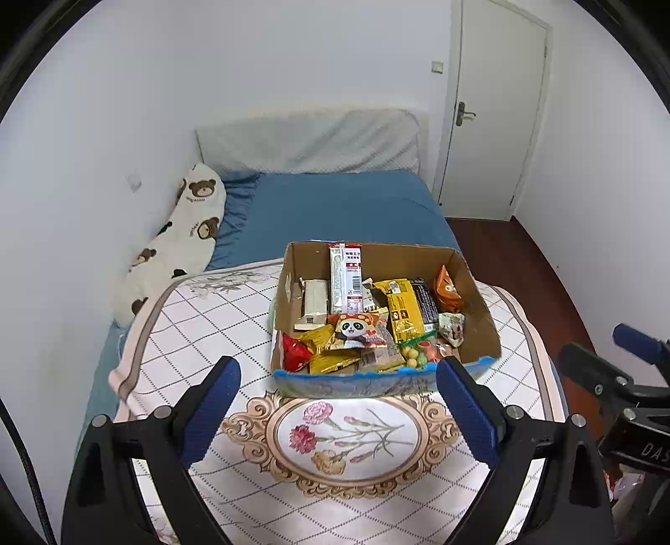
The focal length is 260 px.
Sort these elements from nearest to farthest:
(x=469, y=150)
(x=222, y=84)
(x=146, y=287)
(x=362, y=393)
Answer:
(x=362, y=393) < (x=146, y=287) < (x=222, y=84) < (x=469, y=150)

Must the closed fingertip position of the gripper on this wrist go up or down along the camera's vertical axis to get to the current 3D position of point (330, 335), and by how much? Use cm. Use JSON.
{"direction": "down", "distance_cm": 5.1}

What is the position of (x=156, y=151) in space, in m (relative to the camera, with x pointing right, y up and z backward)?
(-1.014, 0.741, -1.048)

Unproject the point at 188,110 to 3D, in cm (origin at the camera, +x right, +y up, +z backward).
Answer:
(-100.7, 117.8, -124.2)

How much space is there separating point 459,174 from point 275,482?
2.22m

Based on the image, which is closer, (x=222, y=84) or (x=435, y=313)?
(x=435, y=313)

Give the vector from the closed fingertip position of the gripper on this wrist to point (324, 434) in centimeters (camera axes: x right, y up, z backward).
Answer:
(-2.0, -21.1, -23.6)

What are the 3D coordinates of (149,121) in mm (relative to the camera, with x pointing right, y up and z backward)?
(-1023, 881, -914)

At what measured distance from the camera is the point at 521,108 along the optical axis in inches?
51.03

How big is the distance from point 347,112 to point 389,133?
0.31 m

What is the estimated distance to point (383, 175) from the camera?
158.4 centimetres

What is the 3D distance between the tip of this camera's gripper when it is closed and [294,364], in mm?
285

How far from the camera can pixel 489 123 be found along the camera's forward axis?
1.44 meters

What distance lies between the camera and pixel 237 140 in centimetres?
146.8

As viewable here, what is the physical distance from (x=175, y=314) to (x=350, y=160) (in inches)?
58.72

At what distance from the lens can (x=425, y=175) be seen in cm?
182.2

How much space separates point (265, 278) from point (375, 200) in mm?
1007

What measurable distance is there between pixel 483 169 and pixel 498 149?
9.44 inches

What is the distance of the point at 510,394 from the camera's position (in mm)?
408

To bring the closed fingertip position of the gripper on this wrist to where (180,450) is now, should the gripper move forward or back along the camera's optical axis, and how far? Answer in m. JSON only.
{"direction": "back", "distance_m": 0.074}

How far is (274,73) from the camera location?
119.7 cm

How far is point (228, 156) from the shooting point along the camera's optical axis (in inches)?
60.43

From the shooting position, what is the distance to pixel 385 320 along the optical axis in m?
0.45

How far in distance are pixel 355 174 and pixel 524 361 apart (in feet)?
4.84

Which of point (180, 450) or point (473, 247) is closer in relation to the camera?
point (180, 450)

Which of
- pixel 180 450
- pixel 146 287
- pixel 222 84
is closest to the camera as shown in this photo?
pixel 180 450

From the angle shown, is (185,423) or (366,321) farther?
(366,321)
